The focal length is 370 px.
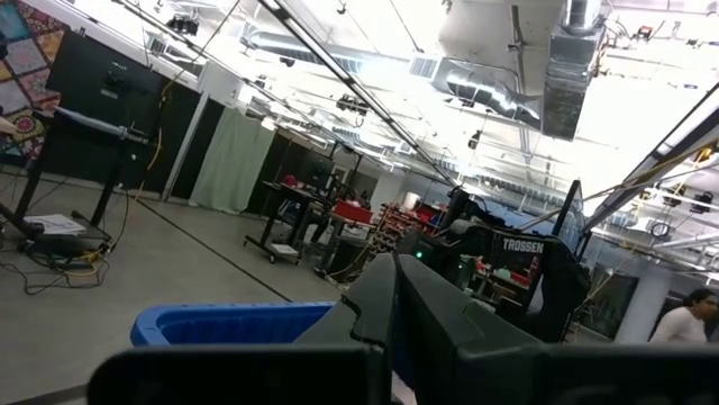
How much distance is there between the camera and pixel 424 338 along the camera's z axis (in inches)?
2.97

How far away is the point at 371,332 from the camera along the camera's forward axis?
0.061 meters

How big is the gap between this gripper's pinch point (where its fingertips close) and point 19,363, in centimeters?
247.2

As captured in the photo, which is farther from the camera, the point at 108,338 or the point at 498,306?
the point at 108,338

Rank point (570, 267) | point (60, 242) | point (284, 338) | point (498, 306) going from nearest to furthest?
1. point (284, 338)
2. point (570, 267)
3. point (498, 306)
4. point (60, 242)

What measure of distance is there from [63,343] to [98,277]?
93.0 cm

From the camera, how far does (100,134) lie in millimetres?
2901

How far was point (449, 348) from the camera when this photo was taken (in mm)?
61

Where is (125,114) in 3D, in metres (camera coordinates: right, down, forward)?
(-2.031, -0.783, 3.079)

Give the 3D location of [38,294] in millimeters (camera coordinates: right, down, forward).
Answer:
(-2099, 571, 2329)

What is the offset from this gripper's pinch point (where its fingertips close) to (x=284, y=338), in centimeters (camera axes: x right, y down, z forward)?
(-11.9, 16.5, 39.7)

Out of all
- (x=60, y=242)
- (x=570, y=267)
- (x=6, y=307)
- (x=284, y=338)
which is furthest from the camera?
(x=60, y=242)

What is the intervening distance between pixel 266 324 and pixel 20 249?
3.426 meters

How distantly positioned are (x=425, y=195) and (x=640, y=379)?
598.8 centimetres

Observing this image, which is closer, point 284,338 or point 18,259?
point 284,338

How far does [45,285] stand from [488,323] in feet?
10.763

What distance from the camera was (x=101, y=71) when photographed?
9.448ft

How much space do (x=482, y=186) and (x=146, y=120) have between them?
4582 millimetres

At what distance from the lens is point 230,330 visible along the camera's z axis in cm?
43.0

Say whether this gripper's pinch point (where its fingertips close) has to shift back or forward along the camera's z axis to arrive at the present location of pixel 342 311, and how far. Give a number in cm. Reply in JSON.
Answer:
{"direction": "back", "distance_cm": 4.1}

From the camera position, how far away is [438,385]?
0.068 meters

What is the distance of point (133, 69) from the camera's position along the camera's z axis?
3059 millimetres

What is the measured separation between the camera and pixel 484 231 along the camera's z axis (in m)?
0.671

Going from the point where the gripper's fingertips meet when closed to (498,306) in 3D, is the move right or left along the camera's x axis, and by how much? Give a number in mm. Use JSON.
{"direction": "right", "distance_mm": 504}

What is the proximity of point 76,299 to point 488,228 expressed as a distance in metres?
2.840

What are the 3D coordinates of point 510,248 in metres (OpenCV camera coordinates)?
(0.298, 0.085, 0.731)

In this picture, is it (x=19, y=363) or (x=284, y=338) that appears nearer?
(x=284, y=338)
